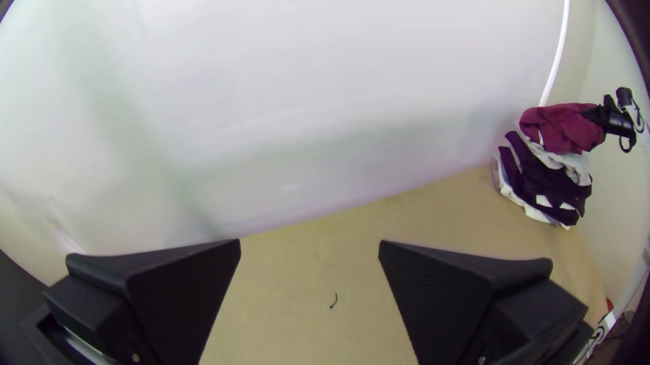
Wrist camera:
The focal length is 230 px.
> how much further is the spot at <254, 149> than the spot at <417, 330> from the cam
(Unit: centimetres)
38.8 cm
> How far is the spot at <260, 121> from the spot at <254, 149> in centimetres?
6.6 cm
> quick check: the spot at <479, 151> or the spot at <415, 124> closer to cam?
the spot at <415, 124>
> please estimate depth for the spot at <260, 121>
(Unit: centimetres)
41.5 cm
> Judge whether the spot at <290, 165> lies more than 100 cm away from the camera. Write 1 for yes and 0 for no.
0
